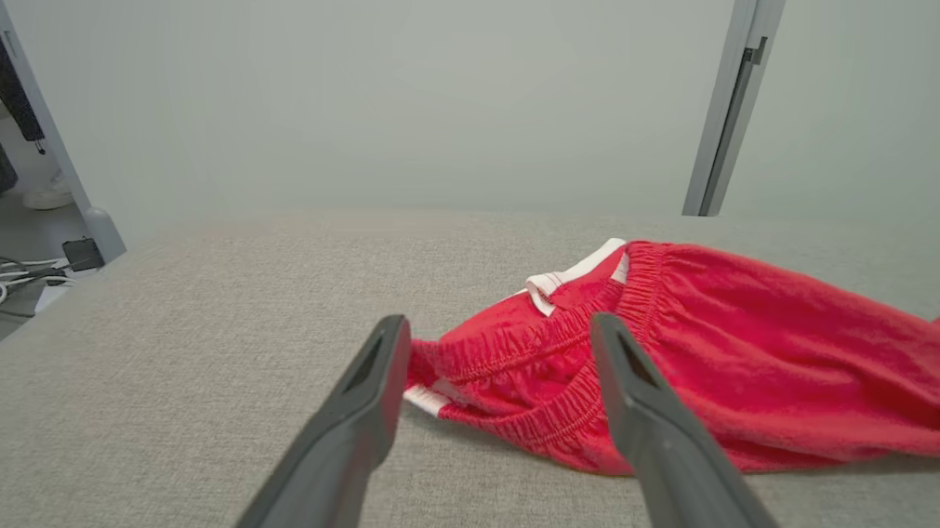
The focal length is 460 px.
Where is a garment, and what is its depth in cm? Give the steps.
Position in the image: (823, 379)
Edge pixels: (755, 260), (755, 470)
Apparent span = 470 − 260 = 210 px
Physical span ≈ 9.9 cm
Distance = focal length × physical span ÷ apparent span = 460 × 9.9 ÷ 210 = 21.7 cm
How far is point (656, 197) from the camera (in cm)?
72.8
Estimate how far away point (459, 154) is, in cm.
68.7
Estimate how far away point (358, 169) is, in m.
0.70
